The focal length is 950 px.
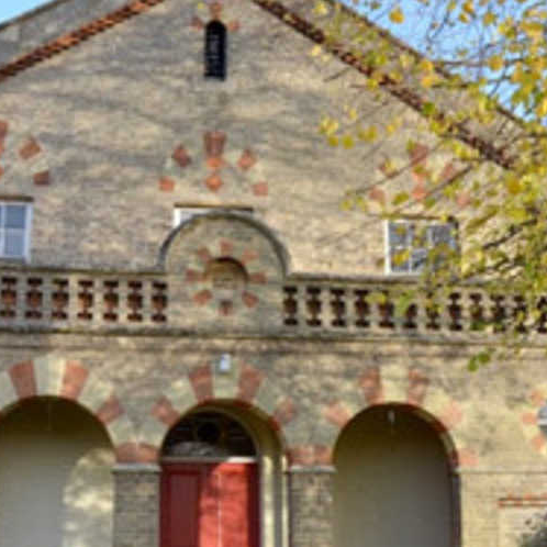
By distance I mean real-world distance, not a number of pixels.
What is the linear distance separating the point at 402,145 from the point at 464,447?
5.66 m

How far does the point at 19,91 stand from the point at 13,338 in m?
4.96

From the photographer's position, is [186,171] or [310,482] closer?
[310,482]

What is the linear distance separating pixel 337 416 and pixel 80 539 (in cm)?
427

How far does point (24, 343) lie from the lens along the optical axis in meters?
12.9

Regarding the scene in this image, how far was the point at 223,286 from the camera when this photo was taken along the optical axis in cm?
1361

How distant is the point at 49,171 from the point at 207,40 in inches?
145

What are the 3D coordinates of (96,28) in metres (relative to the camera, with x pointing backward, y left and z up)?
(-16.33, 3.05, 4.22)

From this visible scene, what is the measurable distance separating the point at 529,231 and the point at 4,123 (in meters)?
9.94

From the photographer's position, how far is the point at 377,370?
1371 cm

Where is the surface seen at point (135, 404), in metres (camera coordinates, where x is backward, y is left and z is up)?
(-13.00, 1.90, -1.81)

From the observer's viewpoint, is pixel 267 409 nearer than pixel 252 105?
Yes

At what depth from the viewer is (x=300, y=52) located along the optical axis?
17.0m

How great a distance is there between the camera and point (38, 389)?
42.0ft

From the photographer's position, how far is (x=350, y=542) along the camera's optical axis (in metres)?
14.7

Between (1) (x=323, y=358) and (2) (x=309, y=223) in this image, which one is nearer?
(1) (x=323, y=358)

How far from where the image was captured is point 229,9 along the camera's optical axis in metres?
16.8

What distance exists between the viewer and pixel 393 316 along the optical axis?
45.8 ft

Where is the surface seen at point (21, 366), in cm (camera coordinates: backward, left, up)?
(-1285, 346, -127)

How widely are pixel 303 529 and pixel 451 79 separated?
23.6 ft

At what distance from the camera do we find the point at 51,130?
15711 mm
